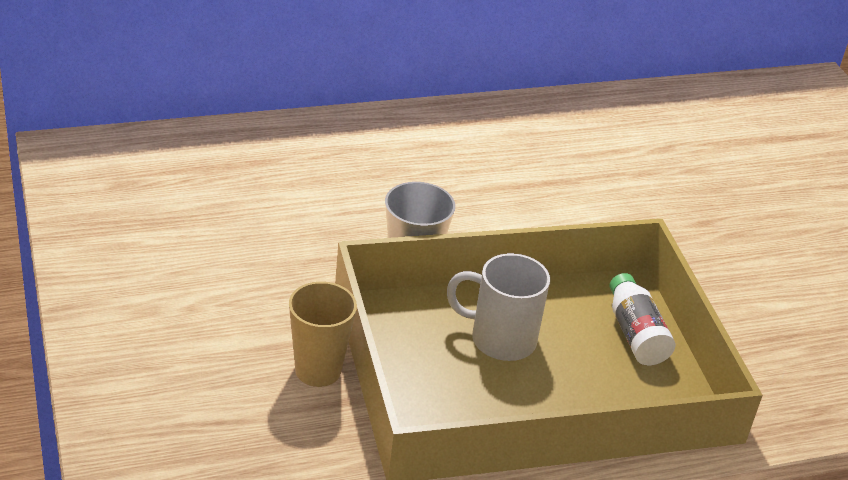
Q: Check which of point (38, 395) and the mug @ (502, 313) is farther from the camera.
A: Point (38, 395).
Q: Of point (667, 303) and point (641, 415), which has the smaller depth?
A: Point (641, 415).
Q: Give the depth of the bottle @ (641, 321) relative to the camera. Report lengths in metres.
A: ~1.59 m.
Q: What's the distance between point (667, 303) and point (652, 249)? Report lengths in metres.
A: ~0.07 m.
Q: Is point (254, 379) in front of point (590, 89), as seen from the camera?
A: Yes.
Q: What's the z-distance of the cup @ (320, 341) from the camera? Report lengths in metres.
A: ~1.47 m.
Q: Which is nearer to the camera, would you say: point (652, 249) or point (338, 325)?
A: Point (338, 325).
